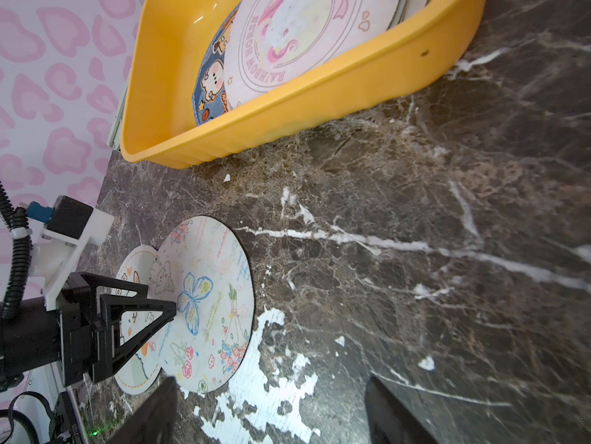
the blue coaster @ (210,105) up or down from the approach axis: up
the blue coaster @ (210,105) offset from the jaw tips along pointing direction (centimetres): 26.9
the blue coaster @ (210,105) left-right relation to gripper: left
